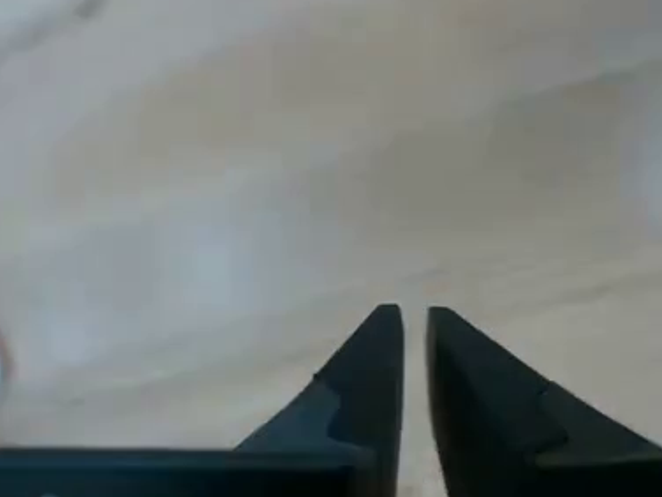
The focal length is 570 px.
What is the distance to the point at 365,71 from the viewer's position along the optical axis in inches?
7.14

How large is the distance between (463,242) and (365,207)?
35 millimetres

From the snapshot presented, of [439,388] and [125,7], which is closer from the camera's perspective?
[439,388]

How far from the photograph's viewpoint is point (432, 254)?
191mm

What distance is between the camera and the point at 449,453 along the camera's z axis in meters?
0.086

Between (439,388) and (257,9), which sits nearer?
(439,388)

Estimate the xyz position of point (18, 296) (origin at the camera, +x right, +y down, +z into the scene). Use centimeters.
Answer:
(-11.6, 1.8, 22.0)

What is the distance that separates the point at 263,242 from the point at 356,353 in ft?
0.397

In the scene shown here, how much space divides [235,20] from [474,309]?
0.406 ft

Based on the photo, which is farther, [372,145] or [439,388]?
[372,145]

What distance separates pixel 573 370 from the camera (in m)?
0.192

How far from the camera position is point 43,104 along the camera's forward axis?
202 mm

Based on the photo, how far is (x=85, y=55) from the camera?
0.641 ft

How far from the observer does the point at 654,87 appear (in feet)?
0.550

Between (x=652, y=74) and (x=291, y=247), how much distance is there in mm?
128

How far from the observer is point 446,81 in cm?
17.8

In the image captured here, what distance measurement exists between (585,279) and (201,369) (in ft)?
0.458

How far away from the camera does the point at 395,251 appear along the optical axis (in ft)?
0.632

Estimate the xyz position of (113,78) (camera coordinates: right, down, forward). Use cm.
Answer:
(-7.3, -5.7, 19.6)

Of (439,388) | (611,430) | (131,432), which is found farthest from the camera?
(131,432)

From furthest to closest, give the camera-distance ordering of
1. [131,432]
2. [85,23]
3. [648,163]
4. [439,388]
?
1. [131,432]
2. [85,23]
3. [648,163]
4. [439,388]

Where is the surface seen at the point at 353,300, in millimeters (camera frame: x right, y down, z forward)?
(8, 18, 199)
